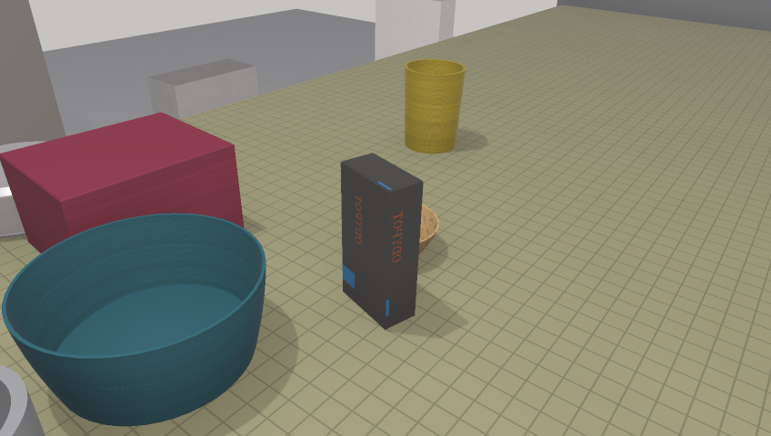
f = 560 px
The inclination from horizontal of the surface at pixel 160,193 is 90 degrees.
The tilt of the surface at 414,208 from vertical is 0 degrees.
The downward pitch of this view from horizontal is 30 degrees.
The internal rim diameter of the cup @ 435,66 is 5 cm.
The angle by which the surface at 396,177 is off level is 0 degrees.
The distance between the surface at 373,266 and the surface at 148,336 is 11 cm.
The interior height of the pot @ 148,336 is 4 cm.
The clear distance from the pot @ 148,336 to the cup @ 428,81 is 23 cm.
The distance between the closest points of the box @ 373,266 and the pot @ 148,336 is 4 cm.
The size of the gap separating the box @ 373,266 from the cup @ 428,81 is 19 cm.
